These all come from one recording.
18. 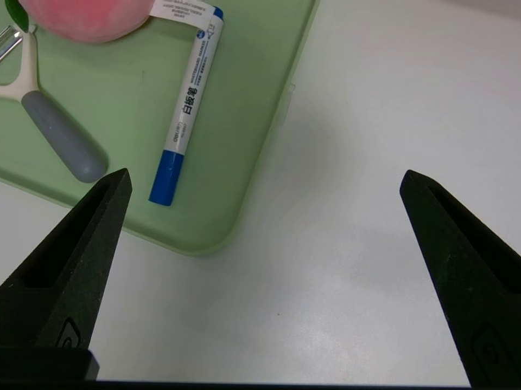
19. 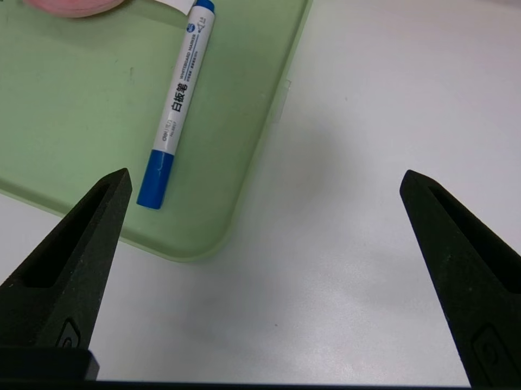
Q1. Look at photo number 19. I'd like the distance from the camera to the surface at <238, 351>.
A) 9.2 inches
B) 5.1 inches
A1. A

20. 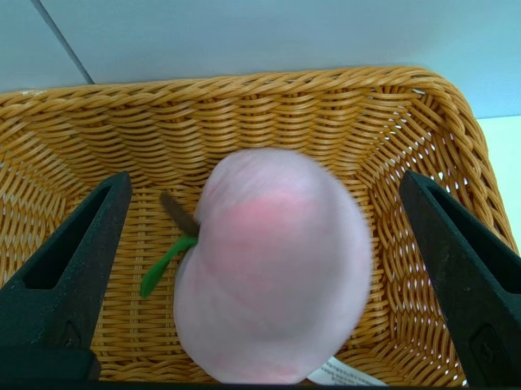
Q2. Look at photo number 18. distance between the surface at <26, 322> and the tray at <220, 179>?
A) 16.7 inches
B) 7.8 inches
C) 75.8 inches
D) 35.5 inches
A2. B

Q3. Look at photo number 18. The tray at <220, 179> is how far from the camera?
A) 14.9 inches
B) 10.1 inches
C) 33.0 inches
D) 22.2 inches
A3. B

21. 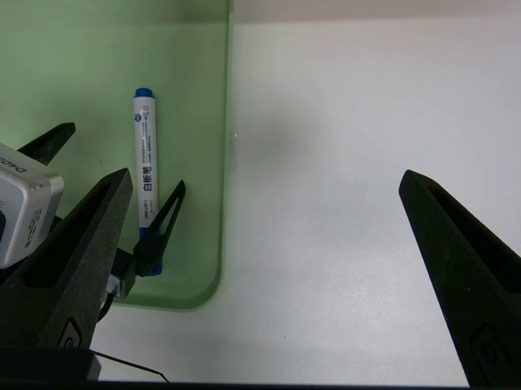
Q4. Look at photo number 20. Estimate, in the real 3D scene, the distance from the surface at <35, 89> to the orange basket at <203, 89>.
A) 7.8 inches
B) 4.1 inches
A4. B

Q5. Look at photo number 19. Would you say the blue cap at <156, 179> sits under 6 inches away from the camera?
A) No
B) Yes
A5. A

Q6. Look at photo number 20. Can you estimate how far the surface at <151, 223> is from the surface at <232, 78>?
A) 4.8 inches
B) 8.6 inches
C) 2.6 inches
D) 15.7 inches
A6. A

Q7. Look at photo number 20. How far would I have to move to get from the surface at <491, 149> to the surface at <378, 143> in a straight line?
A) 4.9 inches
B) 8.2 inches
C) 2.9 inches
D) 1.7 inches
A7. A

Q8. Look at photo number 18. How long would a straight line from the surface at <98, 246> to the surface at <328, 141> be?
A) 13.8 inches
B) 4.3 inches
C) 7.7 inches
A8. C

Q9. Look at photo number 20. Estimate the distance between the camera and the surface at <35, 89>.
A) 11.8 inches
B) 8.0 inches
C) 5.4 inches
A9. B

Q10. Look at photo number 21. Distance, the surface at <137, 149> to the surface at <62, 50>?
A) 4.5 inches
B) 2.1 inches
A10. A

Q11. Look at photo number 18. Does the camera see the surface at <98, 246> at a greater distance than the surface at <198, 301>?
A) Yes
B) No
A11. B

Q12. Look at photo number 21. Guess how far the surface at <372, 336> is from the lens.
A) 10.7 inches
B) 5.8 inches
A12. A

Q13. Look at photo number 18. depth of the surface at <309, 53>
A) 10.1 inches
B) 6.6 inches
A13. A

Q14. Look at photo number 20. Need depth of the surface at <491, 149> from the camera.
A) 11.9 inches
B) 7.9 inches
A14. A

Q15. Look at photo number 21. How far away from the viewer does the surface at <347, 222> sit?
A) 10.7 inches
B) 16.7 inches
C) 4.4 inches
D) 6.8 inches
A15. A

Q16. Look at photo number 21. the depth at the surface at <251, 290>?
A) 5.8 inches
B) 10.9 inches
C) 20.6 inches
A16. B

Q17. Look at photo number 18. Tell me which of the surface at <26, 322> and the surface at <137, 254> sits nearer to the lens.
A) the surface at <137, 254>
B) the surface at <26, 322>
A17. B

